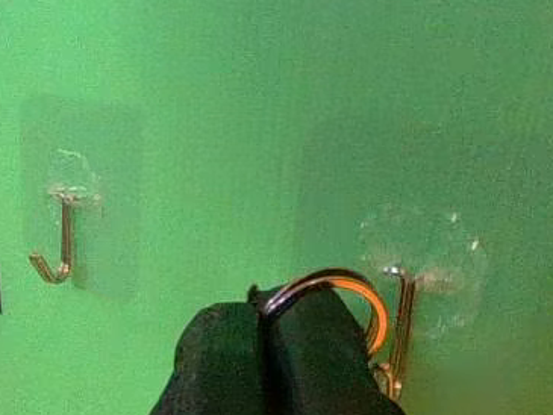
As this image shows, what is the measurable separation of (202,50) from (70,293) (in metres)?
0.093

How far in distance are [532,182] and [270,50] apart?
6.1 centimetres

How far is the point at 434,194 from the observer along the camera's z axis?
12.2 centimetres

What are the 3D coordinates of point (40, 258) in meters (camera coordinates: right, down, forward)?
(-0.078, 0.017, 0.195)

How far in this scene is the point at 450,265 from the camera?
0.399 ft

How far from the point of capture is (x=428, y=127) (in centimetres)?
12.1

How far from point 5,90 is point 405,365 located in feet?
0.512

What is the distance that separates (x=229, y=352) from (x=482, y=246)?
0.062 meters

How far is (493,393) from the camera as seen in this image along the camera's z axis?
120 millimetres

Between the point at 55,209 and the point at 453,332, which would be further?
the point at 55,209

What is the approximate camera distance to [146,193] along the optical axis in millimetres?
168

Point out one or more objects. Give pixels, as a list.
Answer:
- metal key ring [337, 291]

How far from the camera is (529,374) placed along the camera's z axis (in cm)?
11.6

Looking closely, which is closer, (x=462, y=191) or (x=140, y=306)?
(x=462, y=191)

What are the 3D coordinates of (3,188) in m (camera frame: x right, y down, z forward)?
(-0.097, -0.007, 0.211)

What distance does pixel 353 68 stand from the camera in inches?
5.05

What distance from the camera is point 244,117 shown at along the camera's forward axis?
14.5 cm

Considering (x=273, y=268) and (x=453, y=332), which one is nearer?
(x=453, y=332)
